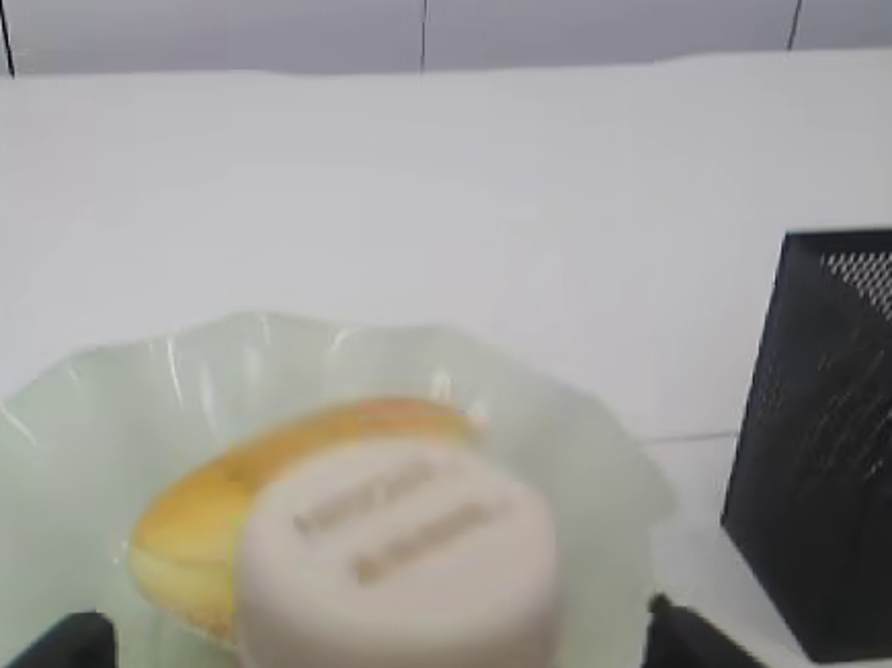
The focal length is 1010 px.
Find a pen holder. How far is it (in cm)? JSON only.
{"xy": [872, 488], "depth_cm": 28.2}
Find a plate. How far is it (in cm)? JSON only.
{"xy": [11, 539], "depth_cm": 29.8}
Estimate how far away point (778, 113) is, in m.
0.816
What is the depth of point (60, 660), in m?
0.103
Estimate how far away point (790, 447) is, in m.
0.318
